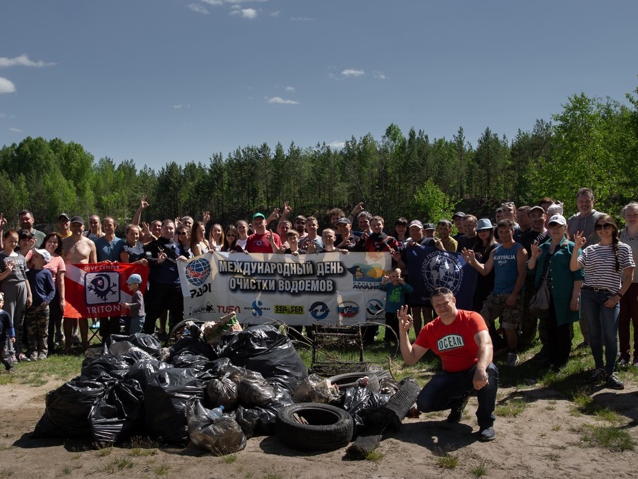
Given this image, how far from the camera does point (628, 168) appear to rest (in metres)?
19.8

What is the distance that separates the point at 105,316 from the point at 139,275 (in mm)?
1006

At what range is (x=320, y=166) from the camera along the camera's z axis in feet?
232

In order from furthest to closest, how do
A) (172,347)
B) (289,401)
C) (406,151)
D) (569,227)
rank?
(406,151) → (569,227) → (172,347) → (289,401)

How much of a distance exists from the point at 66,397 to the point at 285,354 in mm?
2301

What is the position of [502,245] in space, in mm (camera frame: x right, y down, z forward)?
(2498, 86, 7795)

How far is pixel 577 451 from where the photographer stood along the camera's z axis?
489 cm

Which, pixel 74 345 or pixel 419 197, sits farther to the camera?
pixel 419 197

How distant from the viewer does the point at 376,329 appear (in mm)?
9397

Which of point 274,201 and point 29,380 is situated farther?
point 274,201

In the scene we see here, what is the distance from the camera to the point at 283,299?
31.1 ft

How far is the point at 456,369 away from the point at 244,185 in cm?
6773

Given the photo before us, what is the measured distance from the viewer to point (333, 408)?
17.9 ft

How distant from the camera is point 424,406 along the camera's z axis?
5.53 meters

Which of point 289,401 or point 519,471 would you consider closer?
point 519,471

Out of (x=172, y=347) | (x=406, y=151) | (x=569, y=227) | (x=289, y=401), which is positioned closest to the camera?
(x=289, y=401)

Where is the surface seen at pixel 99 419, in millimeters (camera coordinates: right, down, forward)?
(-2017, 1654, 5151)

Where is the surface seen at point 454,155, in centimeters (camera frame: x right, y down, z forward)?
(1735, -1065, 7349)

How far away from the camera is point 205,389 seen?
557 centimetres

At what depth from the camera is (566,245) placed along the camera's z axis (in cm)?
722

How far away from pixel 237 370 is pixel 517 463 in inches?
111

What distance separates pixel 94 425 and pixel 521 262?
216 inches

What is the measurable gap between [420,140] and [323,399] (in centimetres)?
6164
